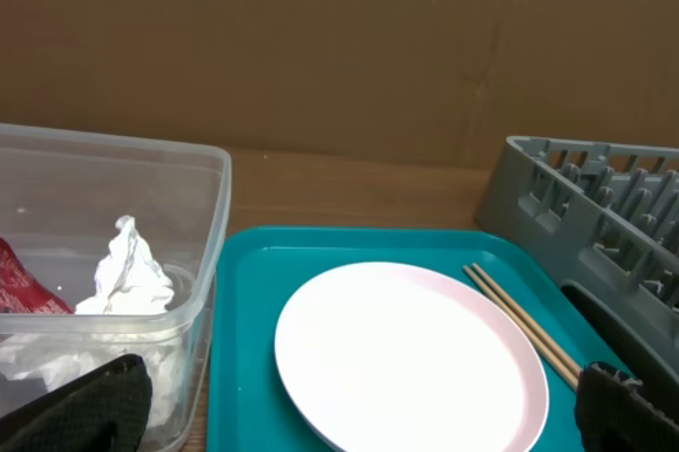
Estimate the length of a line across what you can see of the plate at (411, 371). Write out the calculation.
True size ≈ 17.9 cm
Edge pixels: (278, 365), (540, 365)
Size in pixels = 540 - 278 = 262 px
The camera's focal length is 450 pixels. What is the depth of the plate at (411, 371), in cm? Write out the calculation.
Depth = focal length · true size / size in pixels = 450 · 17.9 / 262 = 30.7 cm
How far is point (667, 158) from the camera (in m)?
0.596
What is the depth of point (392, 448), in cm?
25.8
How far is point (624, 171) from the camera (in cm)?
58.3
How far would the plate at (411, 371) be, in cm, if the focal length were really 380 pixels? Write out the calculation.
Depth = focal length · true size / size in pixels = 380 · 17.9 / 262 = 26.0 cm
